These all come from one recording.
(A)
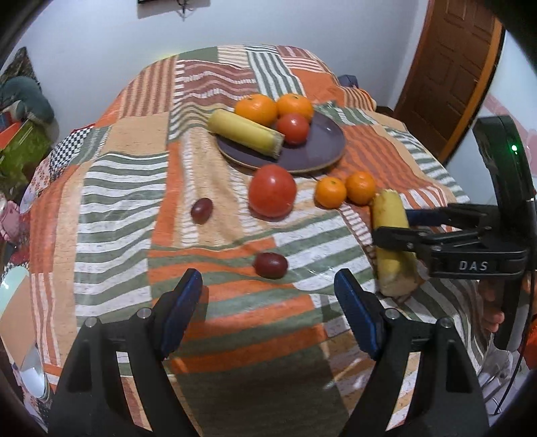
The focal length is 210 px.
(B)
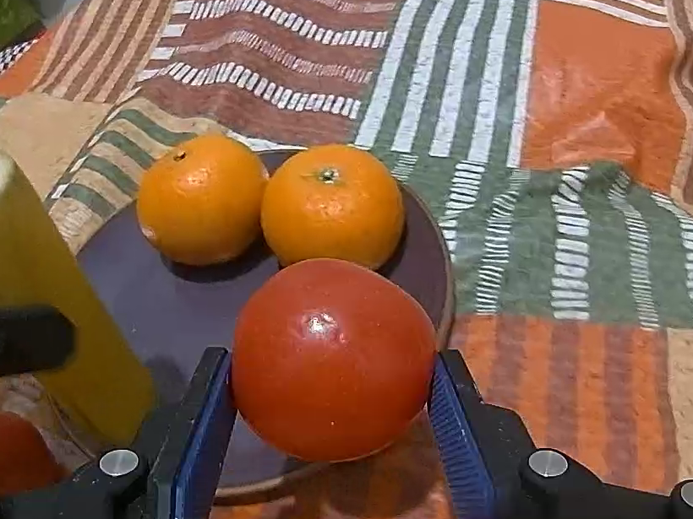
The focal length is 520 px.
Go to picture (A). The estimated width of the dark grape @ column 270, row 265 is 1 inch.
